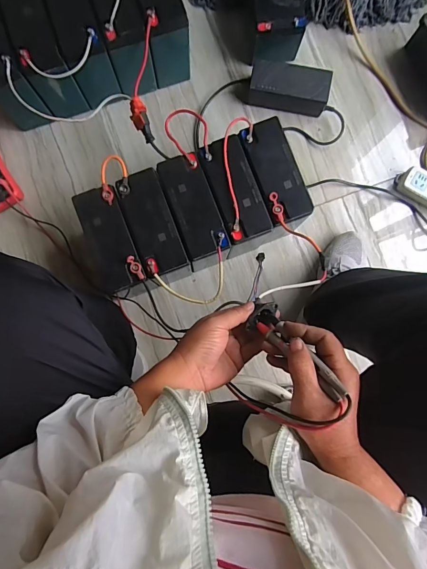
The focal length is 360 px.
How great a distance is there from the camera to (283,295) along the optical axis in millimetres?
766

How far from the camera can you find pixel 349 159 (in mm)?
803

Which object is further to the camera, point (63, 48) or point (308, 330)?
point (63, 48)

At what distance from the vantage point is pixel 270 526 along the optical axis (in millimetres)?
229

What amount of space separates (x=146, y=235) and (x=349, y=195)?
0.469m

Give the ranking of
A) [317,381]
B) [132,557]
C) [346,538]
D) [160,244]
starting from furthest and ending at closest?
1. [160,244]
2. [317,381]
3. [346,538]
4. [132,557]

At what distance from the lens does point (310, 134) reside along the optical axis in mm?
806

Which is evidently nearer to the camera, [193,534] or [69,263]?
[193,534]

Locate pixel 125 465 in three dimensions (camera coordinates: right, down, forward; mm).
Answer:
(-59, 121, 231)

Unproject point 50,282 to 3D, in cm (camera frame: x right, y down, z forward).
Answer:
(-18.0, -0.2, 38.6)

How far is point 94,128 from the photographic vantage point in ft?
2.609

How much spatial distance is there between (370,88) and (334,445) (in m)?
0.803

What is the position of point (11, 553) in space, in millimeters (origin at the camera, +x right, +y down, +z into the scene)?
(-114, 152, 192)

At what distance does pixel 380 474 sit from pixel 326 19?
91.1 cm

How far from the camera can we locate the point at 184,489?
0.214 meters

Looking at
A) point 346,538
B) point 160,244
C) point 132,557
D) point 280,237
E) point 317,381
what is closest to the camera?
point 132,557

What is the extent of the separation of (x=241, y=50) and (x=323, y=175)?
34.6cm

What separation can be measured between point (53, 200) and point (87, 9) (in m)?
0.357

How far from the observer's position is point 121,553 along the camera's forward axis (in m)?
0.175

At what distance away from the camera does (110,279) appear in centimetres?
62.3

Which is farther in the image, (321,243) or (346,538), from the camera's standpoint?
(321,243)

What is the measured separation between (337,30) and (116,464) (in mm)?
971

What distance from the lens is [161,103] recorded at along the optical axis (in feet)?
2.651
